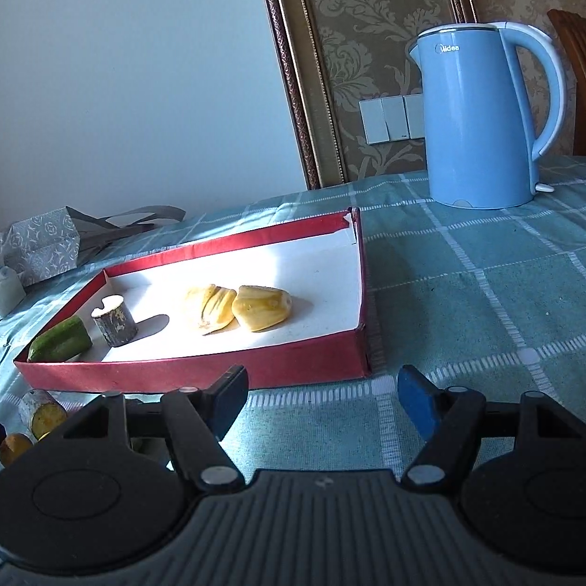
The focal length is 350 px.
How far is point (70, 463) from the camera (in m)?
0.05
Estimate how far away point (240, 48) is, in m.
0.59
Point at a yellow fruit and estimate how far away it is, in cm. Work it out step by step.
Location: (260, 308)
Edges: (232, 306), (290, 312)
Size in the image = √((290 - 232)² + (312 - 306)²) = 58 px
Real size ≈ 4.2 cm
Depth = focal length · real size / size in the image = 350 · 4.2 / 58 = 25.3 cm
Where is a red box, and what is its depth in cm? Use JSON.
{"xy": [309, 257], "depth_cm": 33.9}
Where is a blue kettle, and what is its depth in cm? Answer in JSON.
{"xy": [485, 147], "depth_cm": 36.0}
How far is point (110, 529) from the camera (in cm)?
3.7
